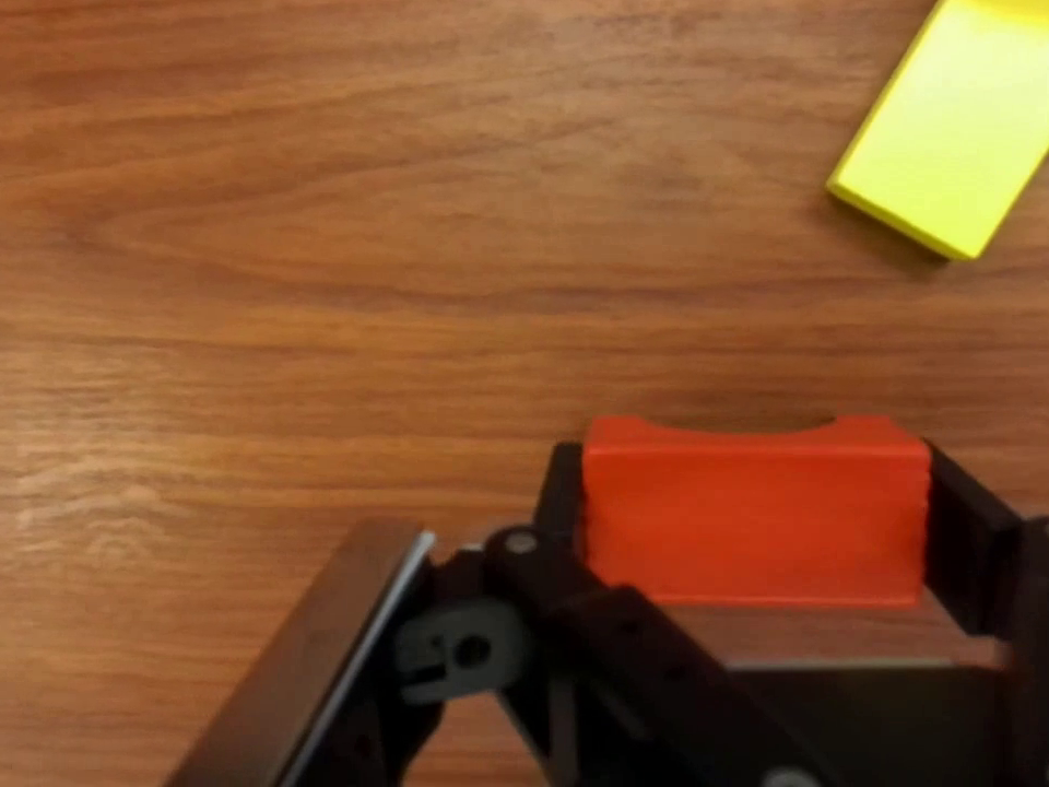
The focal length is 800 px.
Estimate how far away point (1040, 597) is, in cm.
9.8
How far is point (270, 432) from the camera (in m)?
0.195
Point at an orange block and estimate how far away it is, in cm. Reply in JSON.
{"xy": [763, 520], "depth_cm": 14.6}
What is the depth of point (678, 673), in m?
0.085
